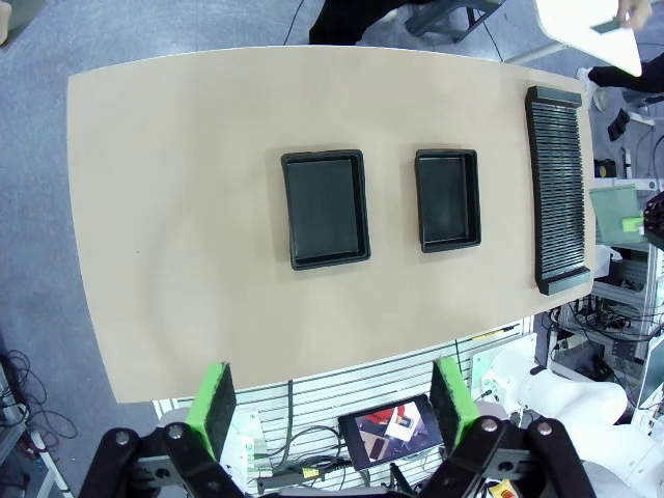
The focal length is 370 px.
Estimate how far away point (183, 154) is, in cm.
55.9
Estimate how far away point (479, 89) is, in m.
0.69
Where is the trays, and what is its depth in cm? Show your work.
Location: (327, 208)
Edge pixels: (321, 151), (332, 265)
Apparent span = √((332 − 321)² + (265 − 151)²) = 115 px
Real span ≈ 19.0 cm
Distance from the camera = focal length × real span ÷ apparent span = 370 × 19.0 ÷ 115 = 61.1 cm
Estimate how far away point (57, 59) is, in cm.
109.2
